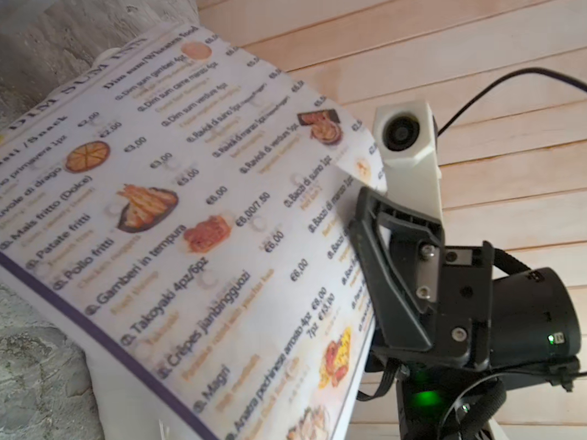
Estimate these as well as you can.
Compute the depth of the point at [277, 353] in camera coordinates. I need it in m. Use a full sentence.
The z-distance from the camera to the point at [277, 353] is 0.110 m.
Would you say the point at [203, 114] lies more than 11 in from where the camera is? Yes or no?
no
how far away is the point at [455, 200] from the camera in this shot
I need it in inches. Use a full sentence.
The distance between the lens and the point at [455, 200] is 23.9 in.
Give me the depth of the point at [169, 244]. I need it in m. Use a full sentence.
Looking through the camera, the point at [169, 244] is about 0.113 m away.
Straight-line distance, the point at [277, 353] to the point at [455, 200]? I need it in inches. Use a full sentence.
The point at [277, 353] and the point at [455, 200] sit about 22.2 in from each other.
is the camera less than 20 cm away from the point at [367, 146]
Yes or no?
yes
